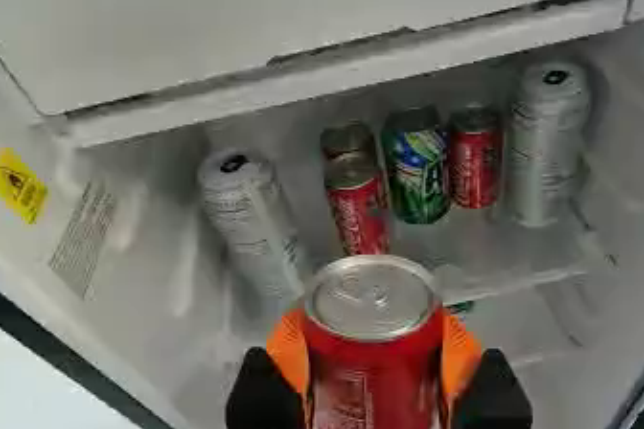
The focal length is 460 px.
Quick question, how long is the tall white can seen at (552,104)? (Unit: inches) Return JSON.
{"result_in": 6.1}
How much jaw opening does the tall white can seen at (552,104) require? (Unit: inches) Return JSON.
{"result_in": 2.6}
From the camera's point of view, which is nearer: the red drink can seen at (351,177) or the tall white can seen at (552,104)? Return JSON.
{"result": "tall white can"}
